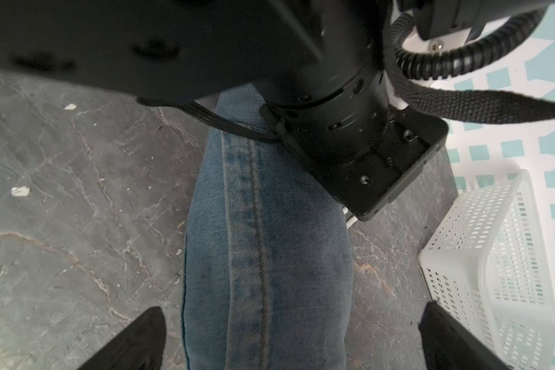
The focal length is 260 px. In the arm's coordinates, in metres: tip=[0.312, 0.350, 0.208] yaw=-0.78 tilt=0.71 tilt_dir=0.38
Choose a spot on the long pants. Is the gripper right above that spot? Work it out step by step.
Long pants: at (265, 254)
Going straight down, the gripper lands at: (232, 263)
Offset right in the picture ≈ 0.002 m
Offset up in the picture ≈ 0.020 m
Picture right, in the arm's axes = (cos(yaw), sin(yaw)) = (cos(-0.78), sin(-0.78)) = (0.711, -0.703)
Picture up, in the arm's axes = (-sin(yaw), cos(yaw)) = (0.703, 0.711)
Move = offset right × picture right + offset up × picture up = 0.002 × (0.711, -0.703) + 0.020 × (0.703, 0.711) = (0.015, 0.013) m
New position = tip + move = (0.312, 0.350) + (0.015, 0.013) = (0.327, 0.363) m
Distance to move = √(0.015² + 0.013²) = 0.01985 m
Lined up (within 0.02 m)? 0.01985 < 0.02, so yes
